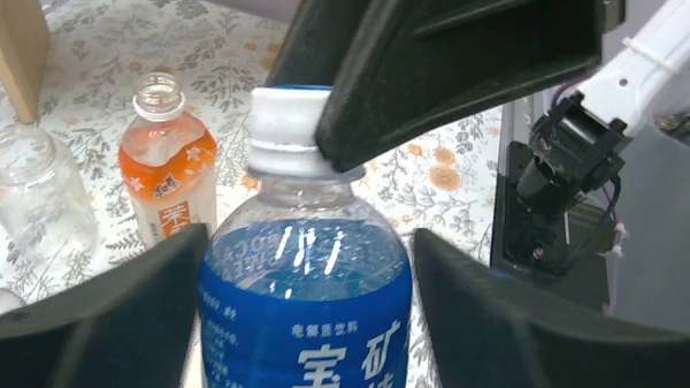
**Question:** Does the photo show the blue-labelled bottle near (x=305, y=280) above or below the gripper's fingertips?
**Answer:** Below

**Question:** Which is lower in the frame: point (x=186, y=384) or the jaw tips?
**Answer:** Point (x=186, y=384)

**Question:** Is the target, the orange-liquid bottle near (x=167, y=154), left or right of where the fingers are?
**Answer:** Left

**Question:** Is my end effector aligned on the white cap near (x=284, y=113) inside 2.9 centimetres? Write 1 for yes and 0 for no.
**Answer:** 0

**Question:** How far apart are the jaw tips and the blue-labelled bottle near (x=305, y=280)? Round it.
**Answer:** 4 centimetres

